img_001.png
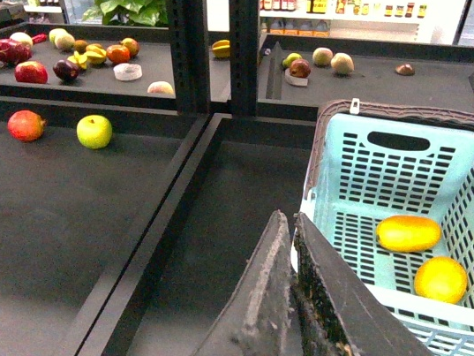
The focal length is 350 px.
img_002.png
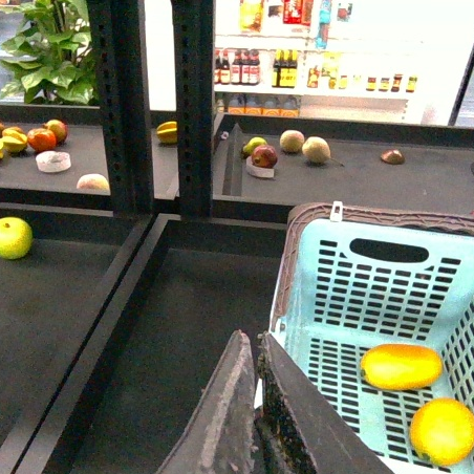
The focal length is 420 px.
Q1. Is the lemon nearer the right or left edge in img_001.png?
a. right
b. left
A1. a

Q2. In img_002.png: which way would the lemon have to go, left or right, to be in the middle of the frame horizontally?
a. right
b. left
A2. b

